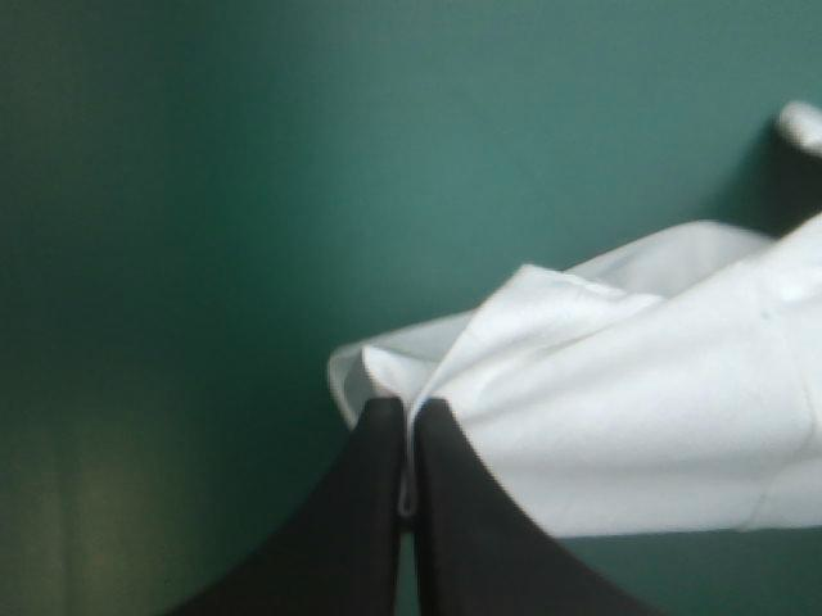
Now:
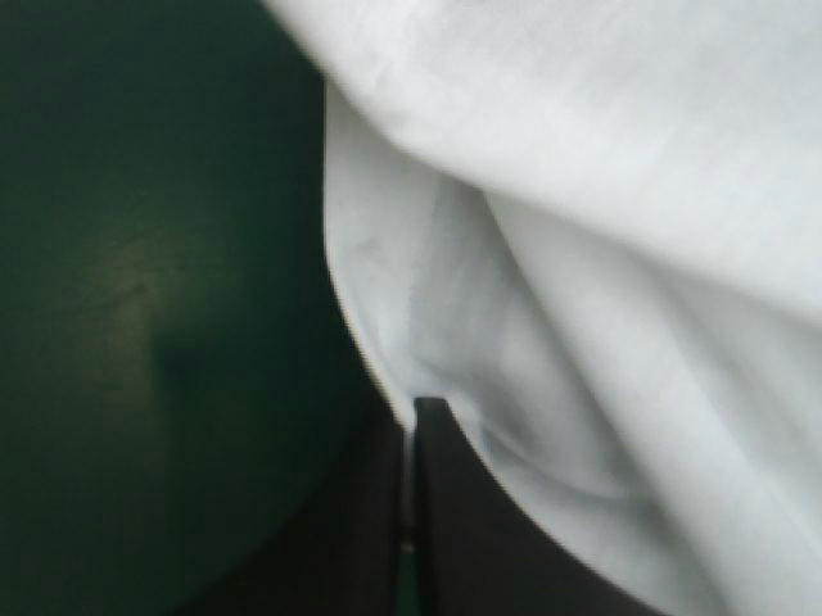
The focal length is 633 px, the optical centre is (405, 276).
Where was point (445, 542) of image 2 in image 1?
on the gripper
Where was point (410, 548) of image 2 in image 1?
on the gripper
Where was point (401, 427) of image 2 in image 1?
on the gripper
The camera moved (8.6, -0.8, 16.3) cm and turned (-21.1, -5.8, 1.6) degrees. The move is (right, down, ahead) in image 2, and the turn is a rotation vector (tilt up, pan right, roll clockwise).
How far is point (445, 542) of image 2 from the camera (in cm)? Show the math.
Same point in image 1: it moves with the camera, so can't triangulate
Depth by eye ≈ 7.2 cm
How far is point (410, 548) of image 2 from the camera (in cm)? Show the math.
Same point in image 1: it moves with the camera, so can't triangulate
Depth by eye ≈ 11.5 cm
